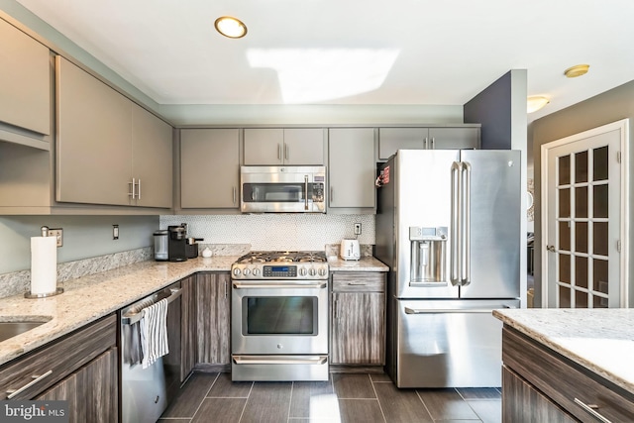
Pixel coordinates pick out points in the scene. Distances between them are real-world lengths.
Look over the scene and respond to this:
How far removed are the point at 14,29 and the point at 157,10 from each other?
2.11 ft

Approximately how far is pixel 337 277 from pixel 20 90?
84.7 inches

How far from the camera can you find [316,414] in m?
1.88

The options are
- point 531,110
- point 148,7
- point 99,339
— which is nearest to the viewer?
point 99,339

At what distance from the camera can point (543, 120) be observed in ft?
11.2

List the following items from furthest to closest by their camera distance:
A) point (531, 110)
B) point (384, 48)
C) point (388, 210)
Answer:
point (531, 110)
point (388, 210)
point (384, 48)

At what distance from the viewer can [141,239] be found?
2.65m

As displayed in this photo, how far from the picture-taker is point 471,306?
211cm

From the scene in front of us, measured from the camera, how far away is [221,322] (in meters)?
2.28

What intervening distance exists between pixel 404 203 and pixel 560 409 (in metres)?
1.39

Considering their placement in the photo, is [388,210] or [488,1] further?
[388,210]

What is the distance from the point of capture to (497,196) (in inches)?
82.0

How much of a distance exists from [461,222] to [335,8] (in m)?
1.64

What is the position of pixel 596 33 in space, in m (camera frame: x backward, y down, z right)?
(-1.77, -1.14, 1.79)

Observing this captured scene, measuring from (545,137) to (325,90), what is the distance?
2864 mm

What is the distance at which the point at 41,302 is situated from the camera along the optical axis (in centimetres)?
139

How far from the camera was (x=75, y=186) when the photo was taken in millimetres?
1540

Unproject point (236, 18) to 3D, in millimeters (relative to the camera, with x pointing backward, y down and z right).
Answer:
(-1629, -1139, -476)

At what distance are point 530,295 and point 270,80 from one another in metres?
4.33

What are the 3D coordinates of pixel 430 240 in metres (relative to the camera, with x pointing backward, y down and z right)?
(-2.08, 0.22, 0.85)

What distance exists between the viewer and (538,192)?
3410 mm

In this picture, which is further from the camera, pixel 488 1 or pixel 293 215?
pixel 293 215

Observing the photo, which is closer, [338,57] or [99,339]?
[99,339]
